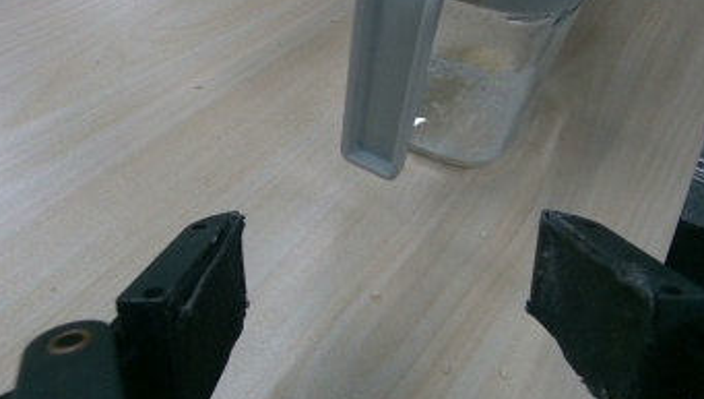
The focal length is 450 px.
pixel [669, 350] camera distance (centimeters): 6.5
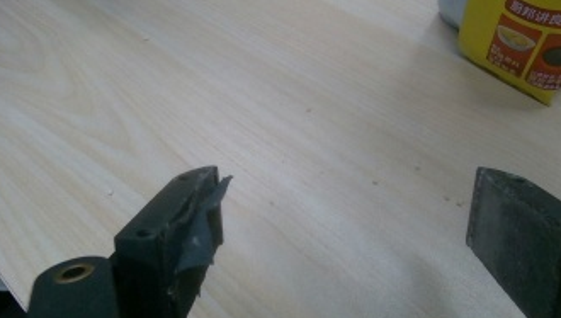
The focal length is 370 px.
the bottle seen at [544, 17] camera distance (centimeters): 12.5
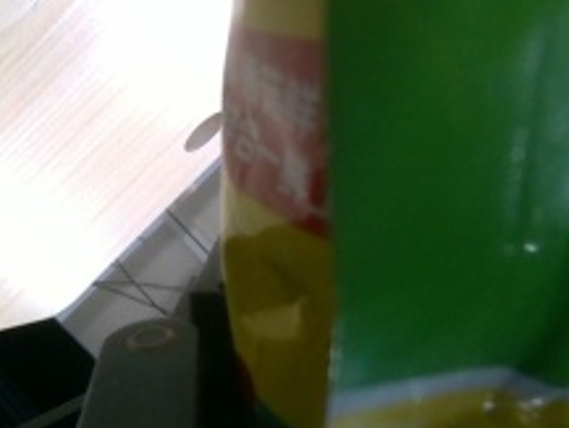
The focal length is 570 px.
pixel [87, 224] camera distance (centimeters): 60.5
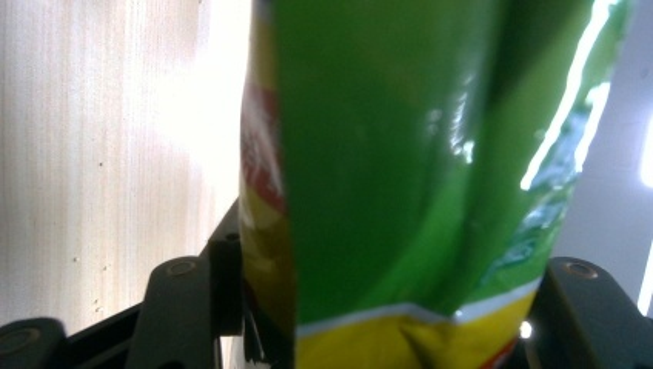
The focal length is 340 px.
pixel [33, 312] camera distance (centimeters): 14.5
